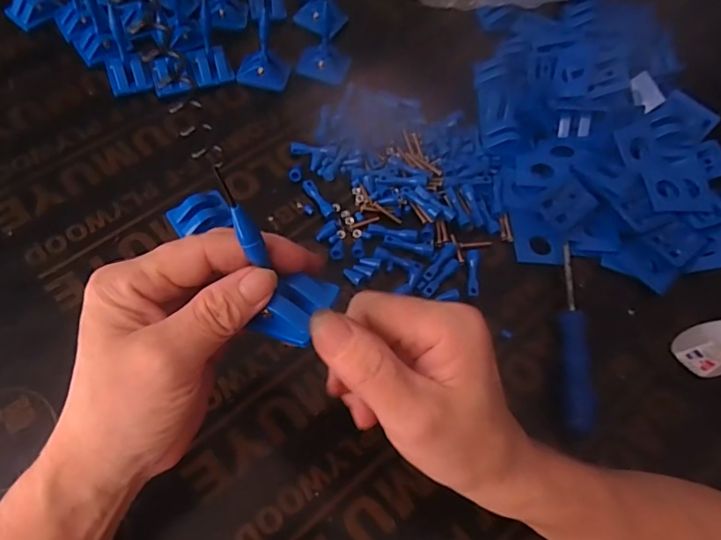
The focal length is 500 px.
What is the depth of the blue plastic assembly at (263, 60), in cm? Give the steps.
Edge pixels: (268, 10), (239, 84)
Real span across the view: about 6.6 cm
Span in the image = sqrt((268 - 239)^2 + (84 - 10)^2) = 79 px
Depth = focal length * real span / span in the image = 500 * 6.6 / 79 = 41.8 cm
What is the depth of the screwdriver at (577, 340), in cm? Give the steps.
Edge pixels: (568, 244), (579, 436)
Real span across the view: about 13.4 cm
Span in the image = sqrt((579 - 568)^2 + (436 - 244)^2) = 192 px
Depth = focal length * real span / span in the image = 500 * 13.4 / 192 = 34.9 cm
